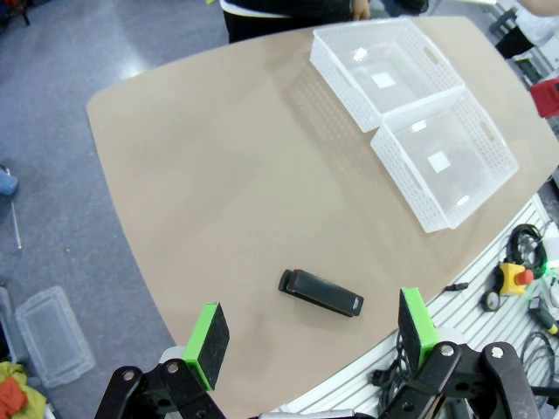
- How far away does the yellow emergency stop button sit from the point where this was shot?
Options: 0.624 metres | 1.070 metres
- 0.624 metres
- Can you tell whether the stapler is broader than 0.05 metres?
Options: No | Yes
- No
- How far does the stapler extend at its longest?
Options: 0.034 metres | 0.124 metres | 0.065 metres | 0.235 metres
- 0.124 metres
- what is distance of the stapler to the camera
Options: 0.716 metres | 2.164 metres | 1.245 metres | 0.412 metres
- 0.412 metres
